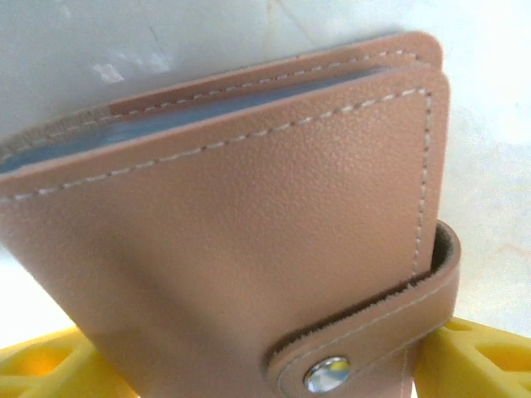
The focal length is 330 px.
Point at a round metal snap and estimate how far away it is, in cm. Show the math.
Location: (327, 375)
Opposite edges: (305, 386), (349, 364)
Apparent span = sqrt((349 - 305)**2 + (386 - 364)**2) = 49 px
Physical span ~ 1.0 cm
Depth = focal length * physical span / apparent span = 330 * 1.0 / 49 = 6.7 cm
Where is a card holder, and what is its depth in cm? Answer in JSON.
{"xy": [220, 224], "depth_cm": 5.1}
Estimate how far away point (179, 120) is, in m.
0.049
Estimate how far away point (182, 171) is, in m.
0.046
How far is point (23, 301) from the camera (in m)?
0.086
